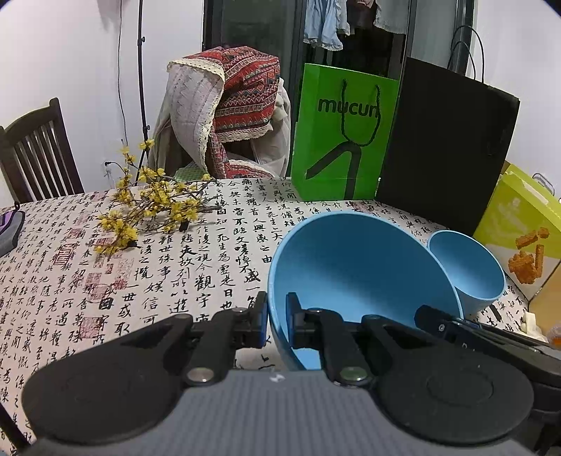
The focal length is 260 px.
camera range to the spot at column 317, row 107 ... 0.422 m
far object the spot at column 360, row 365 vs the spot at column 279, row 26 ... The spot at column 279, row 26
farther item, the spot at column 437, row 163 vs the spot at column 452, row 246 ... The spot at column 437, row 163
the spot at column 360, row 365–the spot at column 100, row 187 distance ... 1.668 m
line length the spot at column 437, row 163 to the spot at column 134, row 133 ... 1.679 m
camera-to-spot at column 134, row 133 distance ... 1.434 m
